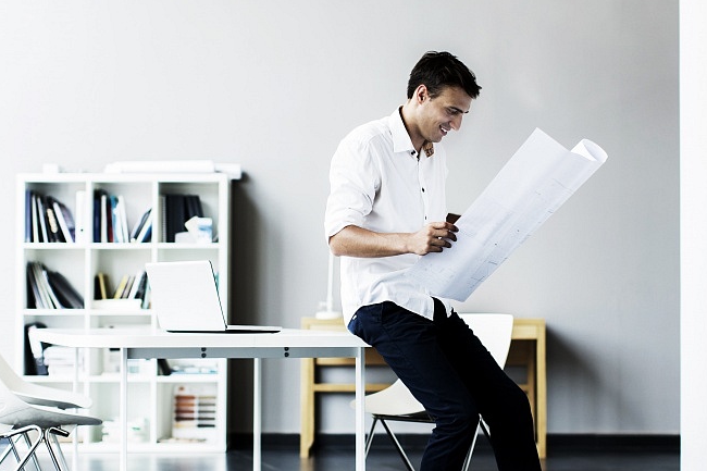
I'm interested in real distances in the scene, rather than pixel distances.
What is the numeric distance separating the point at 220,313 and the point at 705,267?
7.25ft

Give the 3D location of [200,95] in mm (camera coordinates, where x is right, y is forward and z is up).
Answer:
(-992, 7637, 911)

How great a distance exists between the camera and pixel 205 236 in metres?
7.28

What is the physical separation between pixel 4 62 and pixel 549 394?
415 cm

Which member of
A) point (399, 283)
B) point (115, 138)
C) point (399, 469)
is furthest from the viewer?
point (115, 138)

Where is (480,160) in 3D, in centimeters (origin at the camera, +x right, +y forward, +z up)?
(84, 769, 49)

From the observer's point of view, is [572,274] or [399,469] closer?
[399,469]

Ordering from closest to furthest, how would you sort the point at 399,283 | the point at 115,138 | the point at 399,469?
the point at 399,283, the point at 399,469, the point at 115,138

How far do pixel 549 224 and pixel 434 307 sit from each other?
167 inches

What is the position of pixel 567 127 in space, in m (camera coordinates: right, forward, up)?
(1.42, 7.77, 0.72)

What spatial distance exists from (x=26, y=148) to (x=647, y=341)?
425cm

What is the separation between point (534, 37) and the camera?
7765 mm

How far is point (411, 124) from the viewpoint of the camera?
3.66 meters

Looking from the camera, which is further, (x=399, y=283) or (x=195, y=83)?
(x=195, y=83)

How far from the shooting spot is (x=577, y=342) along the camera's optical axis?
7.65m

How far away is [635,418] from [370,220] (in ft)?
15.1

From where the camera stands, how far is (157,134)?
25.0ft

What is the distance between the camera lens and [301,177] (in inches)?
300

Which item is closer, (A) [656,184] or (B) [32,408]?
(B) [32,408]

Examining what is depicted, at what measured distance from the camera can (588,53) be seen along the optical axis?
25.5 feet

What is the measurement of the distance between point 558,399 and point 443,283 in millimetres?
4369

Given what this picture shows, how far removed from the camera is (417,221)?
3.69 metres

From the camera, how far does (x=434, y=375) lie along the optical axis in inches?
136
